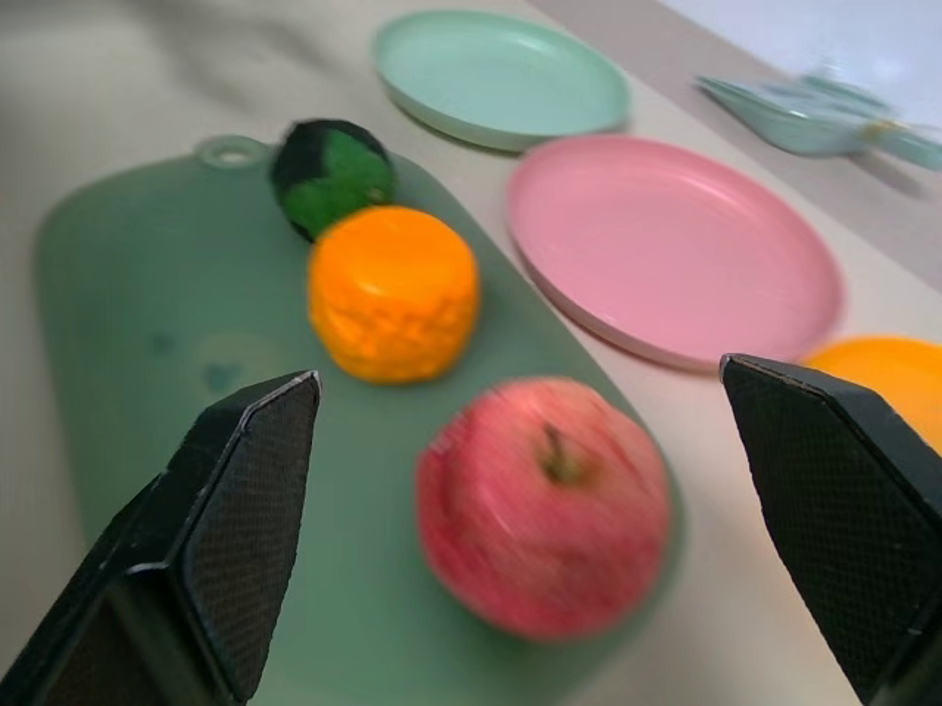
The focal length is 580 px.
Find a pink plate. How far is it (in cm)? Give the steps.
Position in the image: (658, 249)
Opposite edges: (509, 193), (836, 319)
Span in the image = sqrt((836 - 509)^2 + (319 - 193)^2) = 350 px
Real span ≈ 19.9 cm
Distance from the camera = focal length * real span / span in the image = 580 * 19.9 / 350 = 33.0 cm
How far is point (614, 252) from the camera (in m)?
0.343
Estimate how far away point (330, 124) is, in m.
0.277
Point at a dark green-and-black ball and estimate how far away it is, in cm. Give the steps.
Position in the image: (331, 169)
Opposite edges: (275, 196), (381, 144)
Span in the image = sqrt((381 - 275)^2 + (196 - 144)^2) = 118 px
Real span ≈ 5.8 cm
Distance from the camera = focal length * real span / span in the image = 580 * 5.8 / 118 = 28.5 cm
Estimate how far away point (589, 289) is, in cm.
31.7
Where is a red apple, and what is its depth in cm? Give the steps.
Position in the image: (545, 506)
Opposite edges: (543, 378), (543, 639)
Span in the image = 639 - 378 = 261 px
Real span ≈ 7.6 cm
Distance from the camera = focal length * real span / span in the image = 580 * 7.6 / 261 = 16.9 cm
